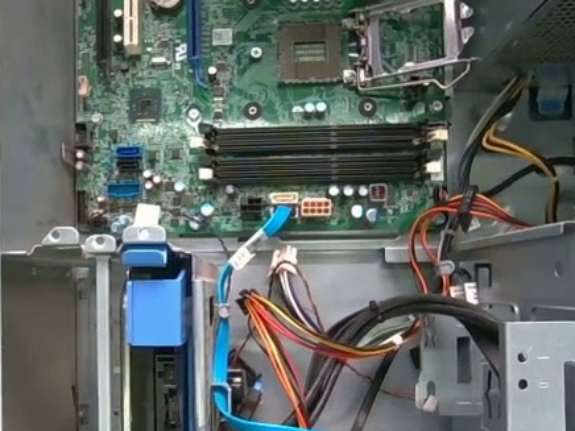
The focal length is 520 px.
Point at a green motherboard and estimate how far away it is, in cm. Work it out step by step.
Position in the image: (220, 110)
Edges: (77, 93), (443, 93)
Span in pixels = 443 - 77 = 366 px
True span: about 23.9 cm
Depth = focal length * true span / span in pixels = 520 * 23.9 / 366 = 34.0 cm
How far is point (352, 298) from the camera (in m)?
0.349
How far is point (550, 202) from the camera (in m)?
0.298
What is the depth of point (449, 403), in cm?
29.1
